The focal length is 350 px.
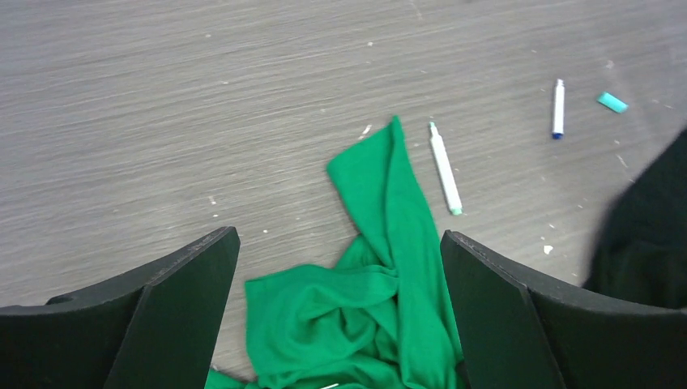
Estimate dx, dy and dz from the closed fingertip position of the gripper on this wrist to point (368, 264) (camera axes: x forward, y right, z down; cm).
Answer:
(19.3, 2.7, 4.8)

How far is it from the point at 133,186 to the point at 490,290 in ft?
1.263

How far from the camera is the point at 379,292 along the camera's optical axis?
1.028ft

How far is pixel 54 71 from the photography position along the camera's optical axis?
1.328 ft

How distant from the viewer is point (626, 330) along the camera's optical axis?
5.2 centimetres

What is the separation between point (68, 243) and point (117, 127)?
0.438 ft

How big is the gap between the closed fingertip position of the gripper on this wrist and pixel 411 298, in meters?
0.195

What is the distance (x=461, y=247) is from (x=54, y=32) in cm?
53.5

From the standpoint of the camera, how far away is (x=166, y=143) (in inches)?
15.31

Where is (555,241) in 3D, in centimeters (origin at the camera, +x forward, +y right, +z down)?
(38.3, 23.4, 4.9)

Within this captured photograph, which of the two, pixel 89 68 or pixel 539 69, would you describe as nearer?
pixel 89 68

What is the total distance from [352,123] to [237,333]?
0.255 metres

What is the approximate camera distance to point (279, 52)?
0.429 metres

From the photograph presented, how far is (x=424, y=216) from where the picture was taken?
36.8 centimetres

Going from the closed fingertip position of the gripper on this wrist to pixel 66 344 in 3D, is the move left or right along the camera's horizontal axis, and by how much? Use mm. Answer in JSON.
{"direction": "left", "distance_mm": 43}

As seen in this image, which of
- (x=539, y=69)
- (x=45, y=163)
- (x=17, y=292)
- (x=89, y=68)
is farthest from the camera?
(x=539, y=69)

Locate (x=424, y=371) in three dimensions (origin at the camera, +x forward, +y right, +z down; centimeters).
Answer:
(31.0, 7.3, 15.6)

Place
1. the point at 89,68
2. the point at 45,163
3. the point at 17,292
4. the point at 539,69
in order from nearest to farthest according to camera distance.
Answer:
the point at 17,292, the point at 45,163, the point at 89,68, the point at 539,69

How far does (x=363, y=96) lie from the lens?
41.9 cm

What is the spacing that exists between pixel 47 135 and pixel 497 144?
0.510m

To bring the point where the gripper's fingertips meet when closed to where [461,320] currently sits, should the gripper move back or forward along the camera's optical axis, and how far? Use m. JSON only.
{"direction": "back", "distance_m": 0.025}

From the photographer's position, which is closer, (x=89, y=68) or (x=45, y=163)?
(x=45, y=163)

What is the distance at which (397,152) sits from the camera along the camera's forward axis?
389 mm

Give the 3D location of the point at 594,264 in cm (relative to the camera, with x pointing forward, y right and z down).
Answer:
(37.3, 27.0, 7.3)

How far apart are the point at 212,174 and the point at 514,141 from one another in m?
0.350

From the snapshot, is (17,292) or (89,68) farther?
(89,68)

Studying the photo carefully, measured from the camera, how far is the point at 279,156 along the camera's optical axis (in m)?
0.392
